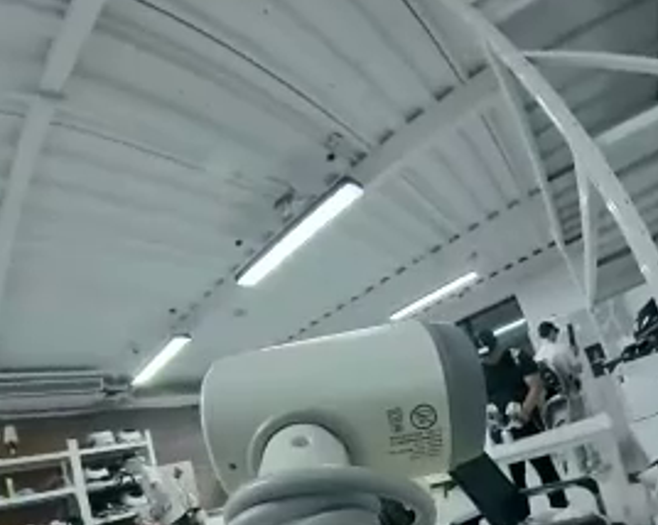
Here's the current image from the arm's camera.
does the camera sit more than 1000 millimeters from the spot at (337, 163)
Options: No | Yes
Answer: Yes
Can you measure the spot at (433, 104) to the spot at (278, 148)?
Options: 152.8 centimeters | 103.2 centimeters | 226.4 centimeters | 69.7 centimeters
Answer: 103.2 centimeters
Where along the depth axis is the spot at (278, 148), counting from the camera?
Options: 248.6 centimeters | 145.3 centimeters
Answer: 248.6 centimeters
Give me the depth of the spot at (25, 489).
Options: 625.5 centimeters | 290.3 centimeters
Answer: 290.3 centimeters
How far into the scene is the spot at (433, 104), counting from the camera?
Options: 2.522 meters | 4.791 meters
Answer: 2.522 meters
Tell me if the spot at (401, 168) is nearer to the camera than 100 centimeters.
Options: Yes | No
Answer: No
